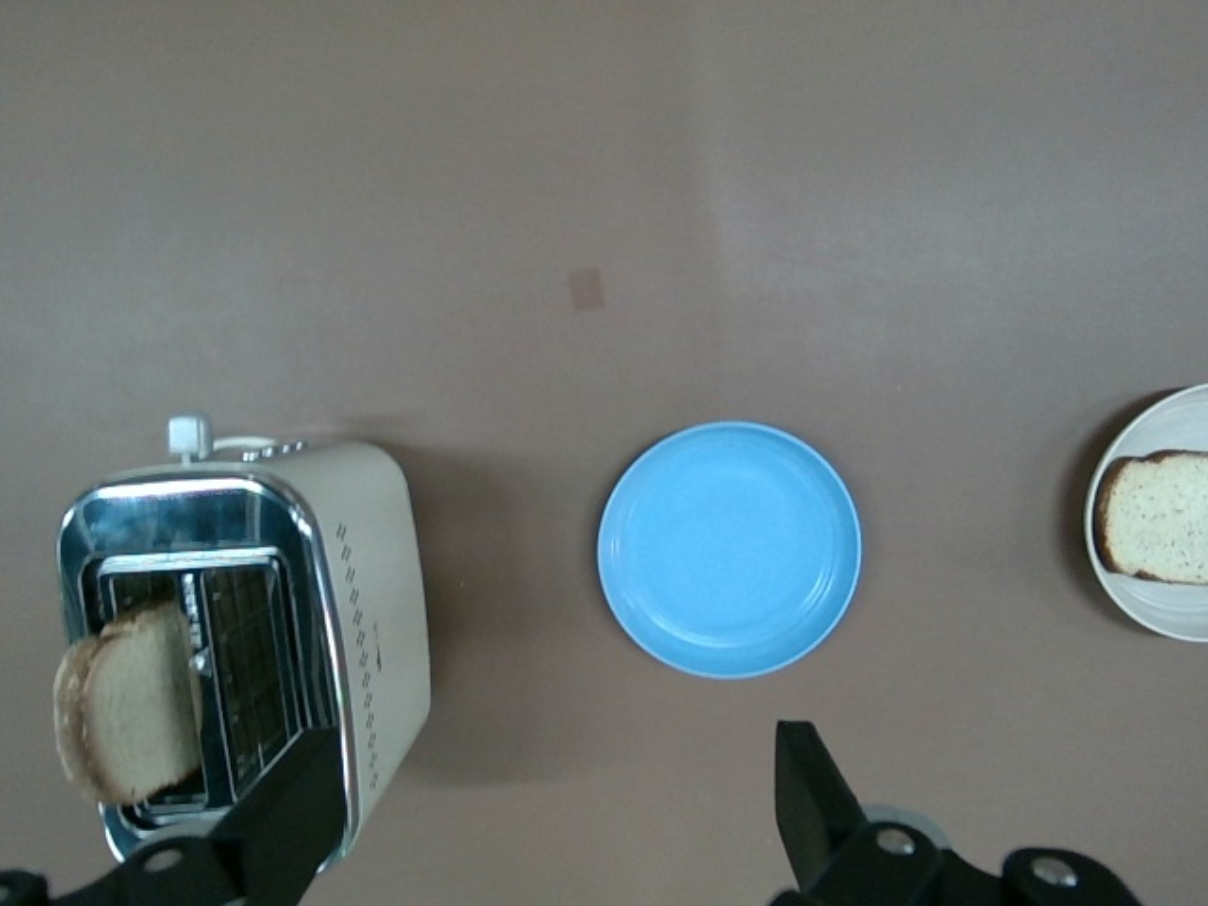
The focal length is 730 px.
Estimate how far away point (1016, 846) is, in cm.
60.1
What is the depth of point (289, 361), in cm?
56.7
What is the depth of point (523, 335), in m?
0.561
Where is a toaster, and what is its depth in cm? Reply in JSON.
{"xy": [284, 548], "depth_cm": 39.5}
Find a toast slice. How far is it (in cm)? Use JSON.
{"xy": [127, 689], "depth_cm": 38.4}
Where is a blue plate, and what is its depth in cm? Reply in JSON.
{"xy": [727, 555], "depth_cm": 56.9}
